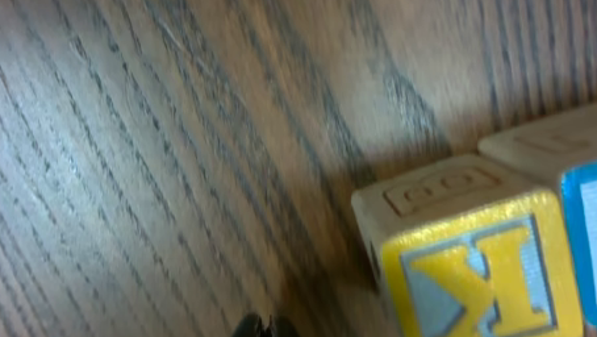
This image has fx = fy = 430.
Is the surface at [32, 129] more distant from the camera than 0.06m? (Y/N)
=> Y
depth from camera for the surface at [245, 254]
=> Looks like 0.104m.
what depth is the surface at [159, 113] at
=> Depth: 0.095m.
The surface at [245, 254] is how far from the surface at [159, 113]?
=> ~0.039m
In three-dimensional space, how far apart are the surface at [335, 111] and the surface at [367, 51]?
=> Roughly 0.014m in a straight line.
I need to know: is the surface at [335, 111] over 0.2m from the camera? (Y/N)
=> N
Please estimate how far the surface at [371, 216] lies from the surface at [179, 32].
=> 0.056m
